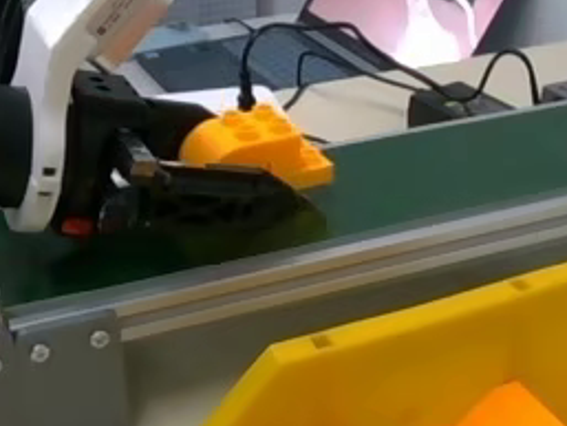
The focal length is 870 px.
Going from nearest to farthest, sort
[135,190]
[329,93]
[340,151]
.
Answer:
[135,190], [340,151], [329,93]

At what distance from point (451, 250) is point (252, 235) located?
89 millimetres

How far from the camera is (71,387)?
332 mm

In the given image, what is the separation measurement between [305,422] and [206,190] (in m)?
0.094

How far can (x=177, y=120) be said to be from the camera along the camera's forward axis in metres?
0.349

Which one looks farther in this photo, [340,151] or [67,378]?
[340,151]

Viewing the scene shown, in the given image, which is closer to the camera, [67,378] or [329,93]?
[67,378]

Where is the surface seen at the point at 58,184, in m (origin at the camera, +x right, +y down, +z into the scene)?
(-0.083, -0.011, 0.314)

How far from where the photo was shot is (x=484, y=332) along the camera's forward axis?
0.341 metres

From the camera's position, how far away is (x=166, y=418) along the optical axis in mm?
367

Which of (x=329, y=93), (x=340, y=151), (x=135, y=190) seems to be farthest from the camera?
(x=329, y=93)

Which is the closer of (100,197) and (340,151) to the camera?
(100,197)

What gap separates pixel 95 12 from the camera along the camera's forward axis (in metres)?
0.299

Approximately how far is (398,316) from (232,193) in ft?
0.258

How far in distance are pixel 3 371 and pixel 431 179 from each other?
0.212 m

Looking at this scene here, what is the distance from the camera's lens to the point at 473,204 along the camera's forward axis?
396mm

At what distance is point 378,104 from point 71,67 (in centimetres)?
42.1

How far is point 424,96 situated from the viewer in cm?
64.5

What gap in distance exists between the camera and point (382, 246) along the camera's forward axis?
14.63 inches

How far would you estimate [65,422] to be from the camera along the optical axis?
1.112 ft

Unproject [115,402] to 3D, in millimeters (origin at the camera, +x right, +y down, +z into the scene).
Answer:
(-68, 77, 345)

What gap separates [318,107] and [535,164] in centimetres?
28.5

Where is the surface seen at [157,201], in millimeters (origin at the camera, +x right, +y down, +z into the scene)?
(-48, -4, 330)
